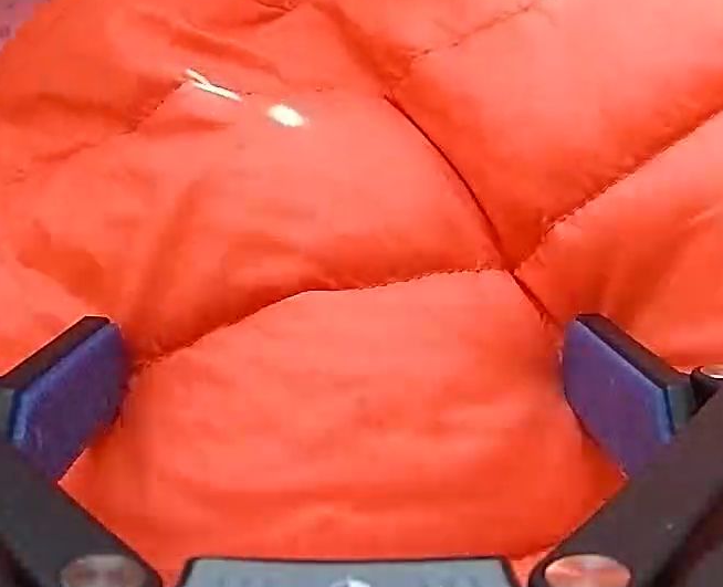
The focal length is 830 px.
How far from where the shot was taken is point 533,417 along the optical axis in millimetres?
143

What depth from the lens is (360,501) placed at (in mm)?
135

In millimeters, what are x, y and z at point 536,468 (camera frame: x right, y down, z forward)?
(30, 31, 140)

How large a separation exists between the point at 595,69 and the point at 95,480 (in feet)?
0.427

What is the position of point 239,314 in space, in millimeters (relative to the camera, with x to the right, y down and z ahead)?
(-23, 4, 154)

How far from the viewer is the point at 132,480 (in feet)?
0.453

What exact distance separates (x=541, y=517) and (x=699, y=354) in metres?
0.041

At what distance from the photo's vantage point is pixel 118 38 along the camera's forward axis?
19.1cm

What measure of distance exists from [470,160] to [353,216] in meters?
0.031

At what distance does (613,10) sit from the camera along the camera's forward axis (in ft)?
0.570

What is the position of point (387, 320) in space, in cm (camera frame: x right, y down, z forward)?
(0.5, 0.5, 15.0)

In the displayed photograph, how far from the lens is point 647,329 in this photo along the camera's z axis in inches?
5.83

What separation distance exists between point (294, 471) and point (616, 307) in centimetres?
6.7

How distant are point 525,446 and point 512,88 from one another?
3.15 inches

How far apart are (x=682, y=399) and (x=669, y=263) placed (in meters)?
0.048

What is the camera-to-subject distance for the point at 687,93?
159 mm

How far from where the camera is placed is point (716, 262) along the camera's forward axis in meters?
0.145

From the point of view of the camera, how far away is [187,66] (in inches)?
7.33

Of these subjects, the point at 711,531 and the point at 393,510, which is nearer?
the point at 711,531

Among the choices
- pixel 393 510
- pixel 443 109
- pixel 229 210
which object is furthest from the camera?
pixel 443 109

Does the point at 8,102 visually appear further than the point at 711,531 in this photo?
Yes

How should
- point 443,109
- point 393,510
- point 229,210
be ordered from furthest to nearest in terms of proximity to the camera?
point 443,109
point 229,210
point 393,510
